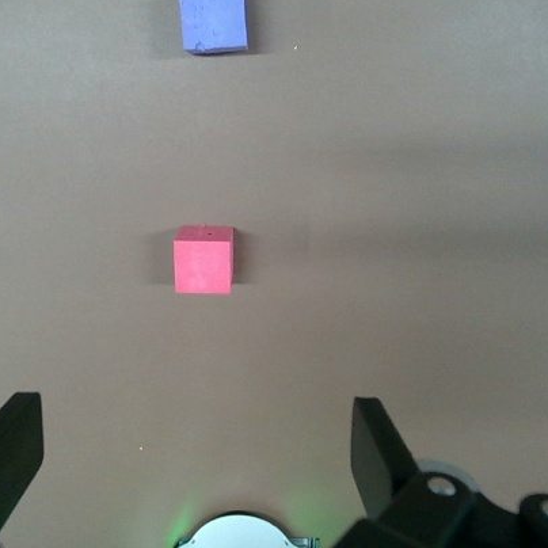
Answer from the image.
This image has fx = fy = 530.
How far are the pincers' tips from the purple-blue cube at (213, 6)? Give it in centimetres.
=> roughly 42.4 cm
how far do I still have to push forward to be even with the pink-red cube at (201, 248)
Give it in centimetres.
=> roughly 38.9 cm
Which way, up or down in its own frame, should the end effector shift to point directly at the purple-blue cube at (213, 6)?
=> up
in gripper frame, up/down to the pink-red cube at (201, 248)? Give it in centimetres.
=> up 0.7 cm
